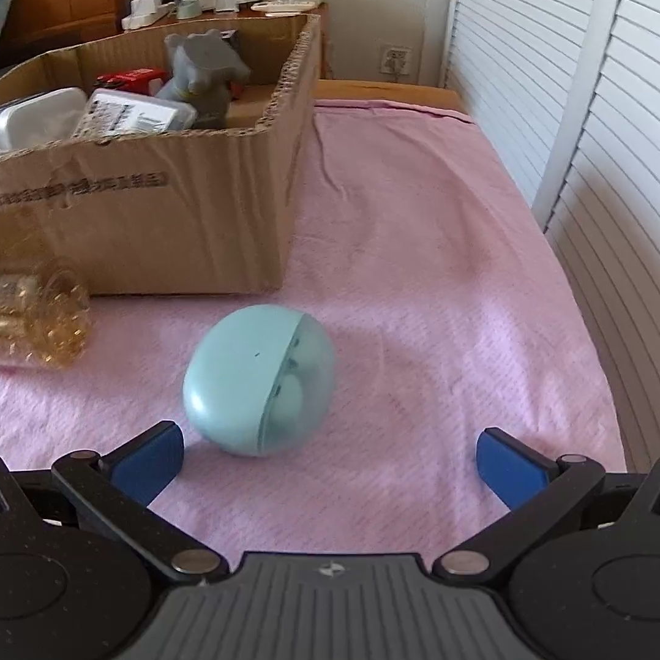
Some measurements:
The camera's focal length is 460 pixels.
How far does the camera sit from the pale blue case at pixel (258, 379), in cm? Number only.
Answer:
14.0
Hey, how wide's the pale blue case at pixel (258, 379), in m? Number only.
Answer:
0.048
